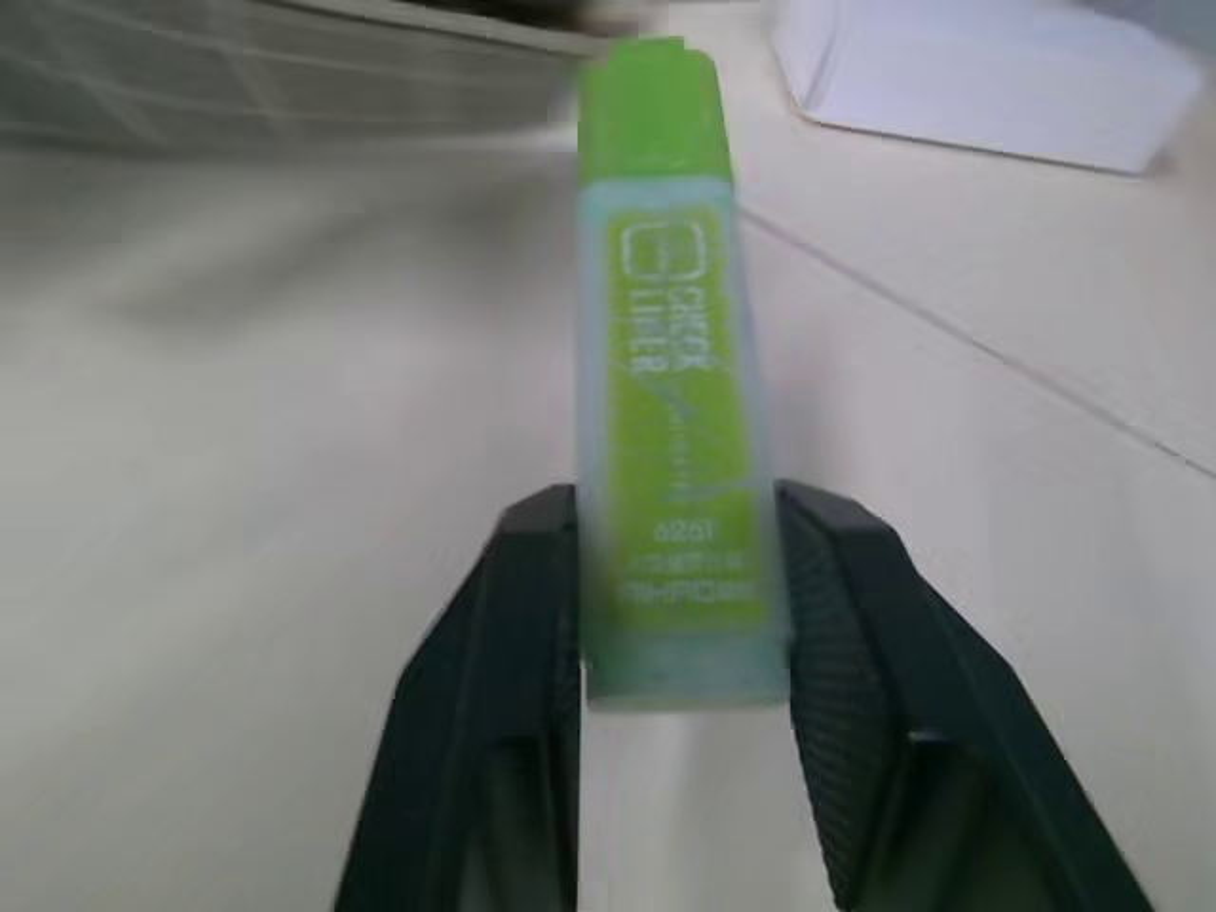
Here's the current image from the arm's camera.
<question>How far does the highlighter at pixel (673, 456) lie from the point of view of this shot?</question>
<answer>Roughly 8.8 cm from the viewpoint.</answer>
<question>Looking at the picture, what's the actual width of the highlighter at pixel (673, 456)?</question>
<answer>I'd estimate 2.2 cm.</answer>
